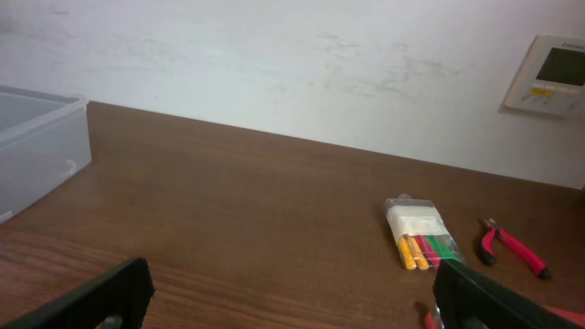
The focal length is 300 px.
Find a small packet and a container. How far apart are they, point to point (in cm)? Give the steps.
Small packet: pixel (425, 242), depth ≈ 34.8 cm
Container: pixel (46, 153), depth ≈ 34.3 cm
Difference in the image plane ≈ 45.7 cm
Depth difference = 34.8 - 34.3 = 0.5 cm
Distance = sqrt(difference in the image plane^2 + depth difference^2) = sqrt(45.7^2 + 0.5^2) = 45.7 cm
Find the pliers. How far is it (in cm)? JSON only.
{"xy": [494, 231], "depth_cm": 41.7}
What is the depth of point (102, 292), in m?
0.072
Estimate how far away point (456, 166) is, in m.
0.620
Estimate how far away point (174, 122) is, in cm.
61.5
